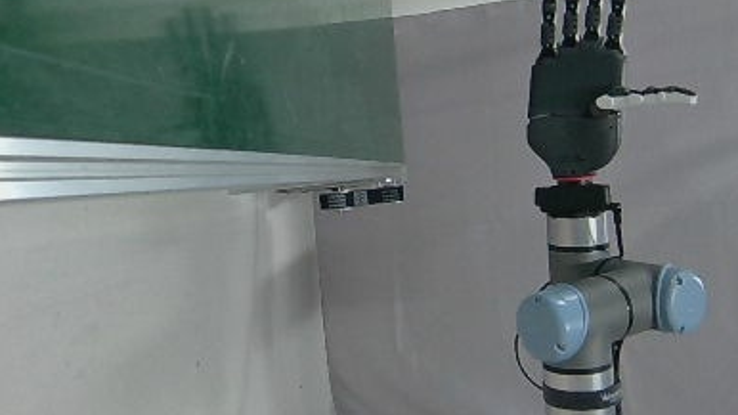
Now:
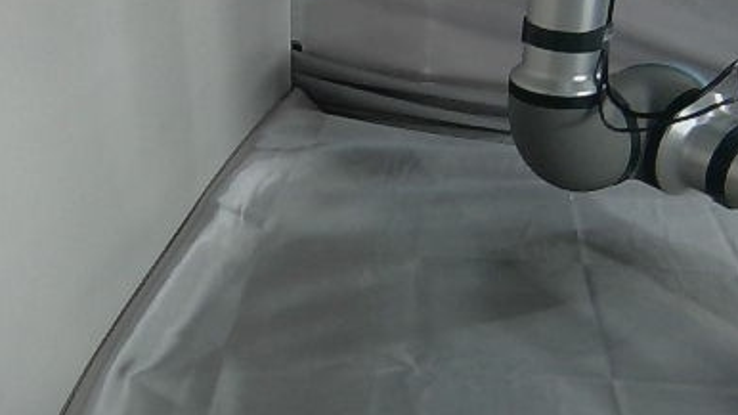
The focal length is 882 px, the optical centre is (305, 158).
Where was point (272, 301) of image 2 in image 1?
out of view
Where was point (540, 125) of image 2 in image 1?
out of view
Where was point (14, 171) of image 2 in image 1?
out of view
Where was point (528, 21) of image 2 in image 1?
out of view
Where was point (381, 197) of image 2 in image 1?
out of view
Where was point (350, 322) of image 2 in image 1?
out of view
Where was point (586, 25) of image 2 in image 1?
out of view
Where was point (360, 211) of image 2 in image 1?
out of view
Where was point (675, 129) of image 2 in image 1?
out of view
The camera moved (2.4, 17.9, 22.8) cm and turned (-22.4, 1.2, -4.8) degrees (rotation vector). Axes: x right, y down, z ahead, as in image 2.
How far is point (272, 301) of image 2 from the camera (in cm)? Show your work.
Same point in image 1: out of view, so can't triangulate
Depth ≈ 89.1 cm
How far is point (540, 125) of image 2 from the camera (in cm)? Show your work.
Same point in image 1: out of view, so can't triangulate
Depth ≈ 85.7 cm
